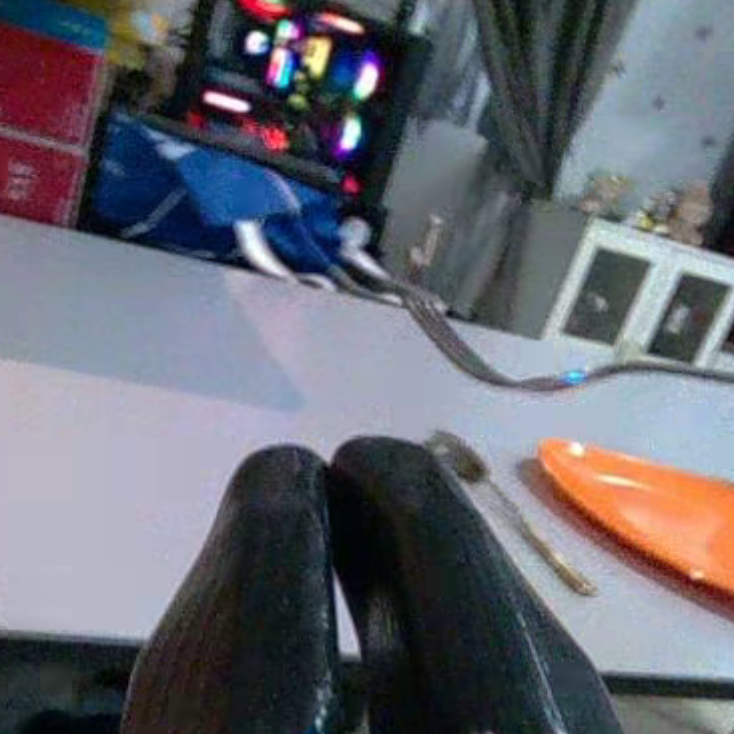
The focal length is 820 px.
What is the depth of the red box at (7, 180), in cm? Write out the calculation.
Real size ≈ 8.4 cm
Endpoints: (0, 210), (18, 134)
Size in pixels = sqrt((18 - 0)^2 + (210 - 134)^2) = 78 px
Distance = focal length * real size / size in pixels = 820 * 8.4 / 78 = 88.3 cm
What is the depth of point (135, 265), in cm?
85.7
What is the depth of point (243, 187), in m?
1.042
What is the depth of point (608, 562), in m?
0.515
